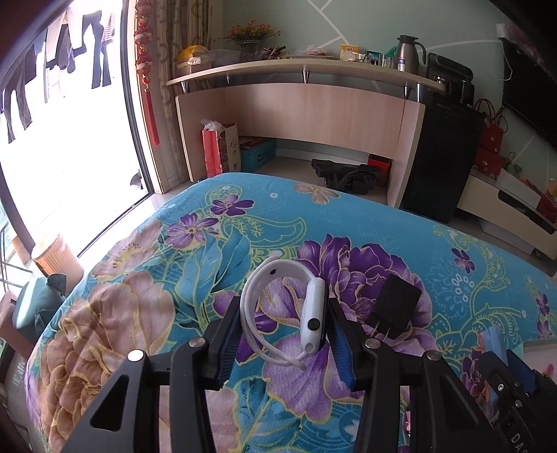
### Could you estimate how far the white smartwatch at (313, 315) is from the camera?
Roughly 9.2 centimeters

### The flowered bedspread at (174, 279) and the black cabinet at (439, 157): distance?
Roughly 122.5 centimeters

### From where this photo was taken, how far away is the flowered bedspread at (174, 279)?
Roughly 21.0 centimeters

